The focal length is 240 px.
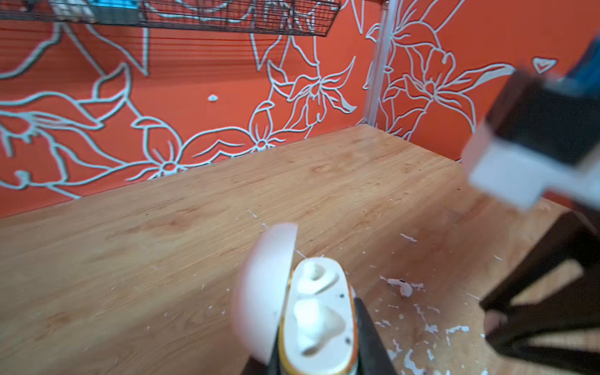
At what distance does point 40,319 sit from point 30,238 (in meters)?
0.157

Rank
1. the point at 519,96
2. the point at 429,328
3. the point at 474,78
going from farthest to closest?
the point at 474,78
the point at 429,328
the point at 519,96

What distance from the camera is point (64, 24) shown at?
0.382 metres

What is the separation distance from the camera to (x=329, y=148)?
68.7 centimetres

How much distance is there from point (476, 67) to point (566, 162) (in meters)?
0.712

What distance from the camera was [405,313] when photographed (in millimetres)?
303

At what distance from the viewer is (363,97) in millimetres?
864

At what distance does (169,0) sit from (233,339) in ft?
1.708

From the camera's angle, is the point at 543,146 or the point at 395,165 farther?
the point at 395,165

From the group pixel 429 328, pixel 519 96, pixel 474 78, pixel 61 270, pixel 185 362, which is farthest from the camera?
pixel 474 78

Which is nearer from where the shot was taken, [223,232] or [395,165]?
[223,232]

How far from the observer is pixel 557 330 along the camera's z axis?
11.1 cm

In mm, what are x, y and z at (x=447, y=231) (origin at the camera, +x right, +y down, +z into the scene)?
(269, 74, 424)

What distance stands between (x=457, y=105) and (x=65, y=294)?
89.8 centimetres

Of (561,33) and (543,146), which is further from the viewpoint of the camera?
(561,33)

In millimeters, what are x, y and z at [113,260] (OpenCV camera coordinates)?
(-257, 94, 361)

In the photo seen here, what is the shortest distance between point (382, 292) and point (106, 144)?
54.7 cm

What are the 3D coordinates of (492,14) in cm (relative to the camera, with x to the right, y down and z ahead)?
(48.1, -40.3, 54.7)

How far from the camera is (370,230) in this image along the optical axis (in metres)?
0.424

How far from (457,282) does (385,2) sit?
2.570 ft

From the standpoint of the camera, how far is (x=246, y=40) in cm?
54.3

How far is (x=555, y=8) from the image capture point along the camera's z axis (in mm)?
462

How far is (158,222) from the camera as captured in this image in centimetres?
42.3
